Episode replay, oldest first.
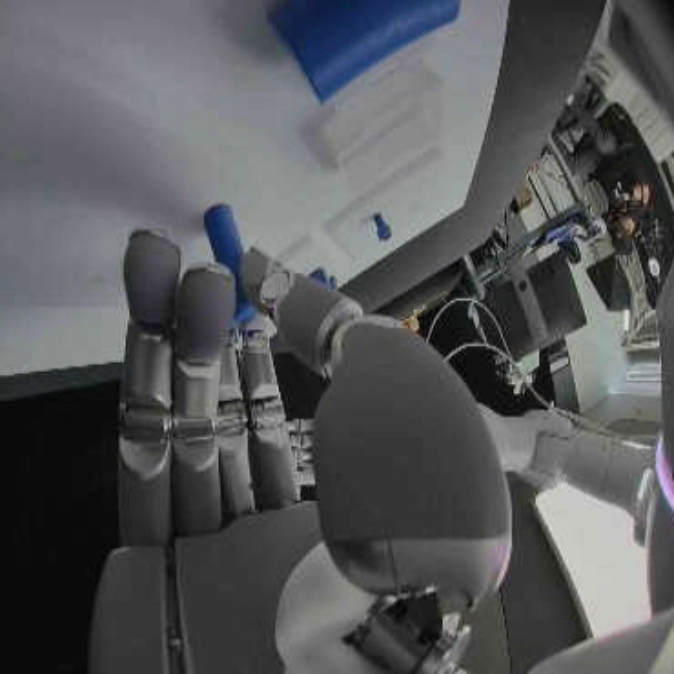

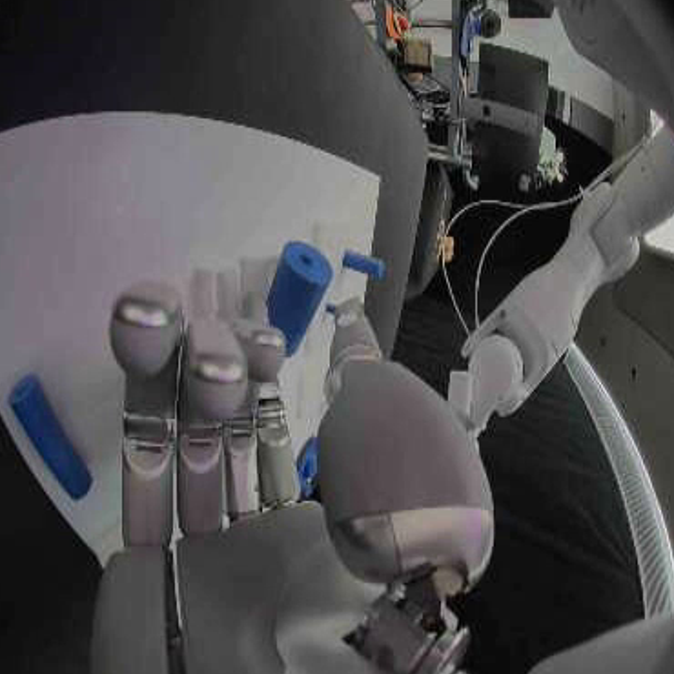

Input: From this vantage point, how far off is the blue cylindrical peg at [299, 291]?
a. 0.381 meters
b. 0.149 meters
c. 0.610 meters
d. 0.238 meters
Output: b. 0.149 meters
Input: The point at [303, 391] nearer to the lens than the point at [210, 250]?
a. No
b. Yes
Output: a. No
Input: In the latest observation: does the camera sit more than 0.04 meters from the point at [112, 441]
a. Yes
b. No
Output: a. Yes
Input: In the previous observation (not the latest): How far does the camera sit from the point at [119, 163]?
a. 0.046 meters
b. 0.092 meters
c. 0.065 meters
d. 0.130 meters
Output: c. 0.065 meters
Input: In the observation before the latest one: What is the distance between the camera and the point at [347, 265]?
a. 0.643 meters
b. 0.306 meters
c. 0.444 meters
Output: b. 0.306 meters
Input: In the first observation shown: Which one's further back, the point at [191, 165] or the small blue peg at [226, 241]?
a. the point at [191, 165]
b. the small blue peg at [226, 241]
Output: b. the small blue peg at [226, 241]
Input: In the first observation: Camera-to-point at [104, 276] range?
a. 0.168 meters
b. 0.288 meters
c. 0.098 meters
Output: c. 0.098 meters
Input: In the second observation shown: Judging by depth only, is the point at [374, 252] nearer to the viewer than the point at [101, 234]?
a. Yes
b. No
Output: b. No
